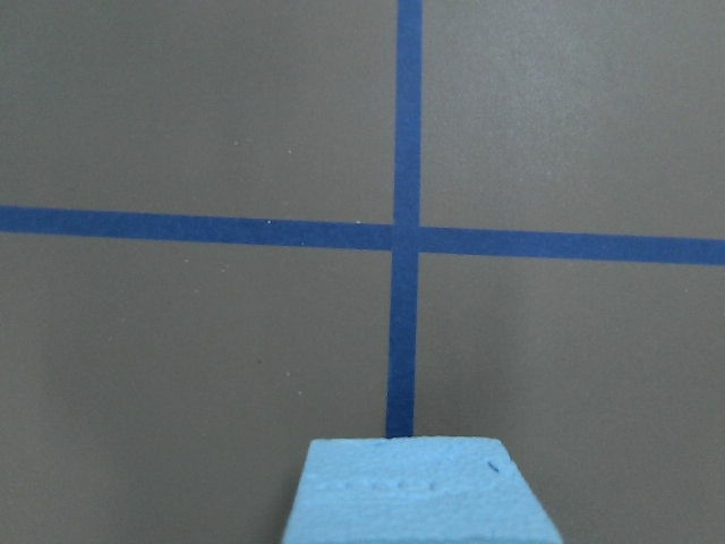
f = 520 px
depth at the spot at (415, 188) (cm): 19.8
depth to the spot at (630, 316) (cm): 19.2
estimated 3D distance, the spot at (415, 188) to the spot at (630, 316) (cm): 9.2
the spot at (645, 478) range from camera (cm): 18.4
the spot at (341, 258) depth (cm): 19.5
